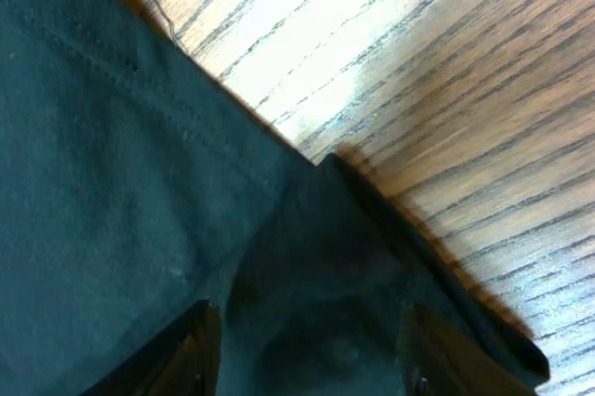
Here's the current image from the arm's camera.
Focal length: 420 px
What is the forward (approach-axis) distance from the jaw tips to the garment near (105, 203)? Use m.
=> ~0.048m
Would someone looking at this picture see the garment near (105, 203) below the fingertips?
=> no
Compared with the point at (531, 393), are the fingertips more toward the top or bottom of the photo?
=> top
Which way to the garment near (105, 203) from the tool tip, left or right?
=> left
